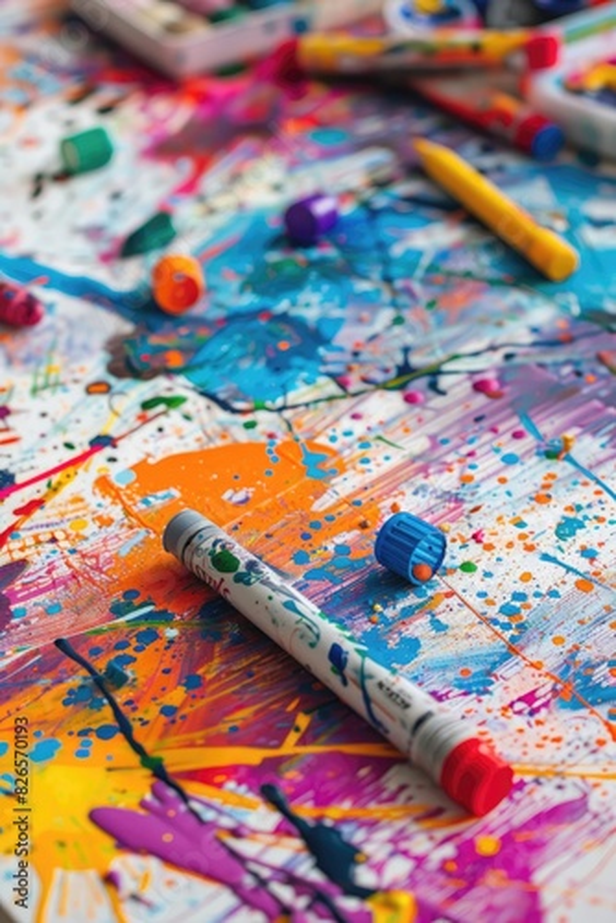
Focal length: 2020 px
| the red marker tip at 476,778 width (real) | 0.016 m |
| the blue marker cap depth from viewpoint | 0.563 m |
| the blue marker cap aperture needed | 0.017 m |
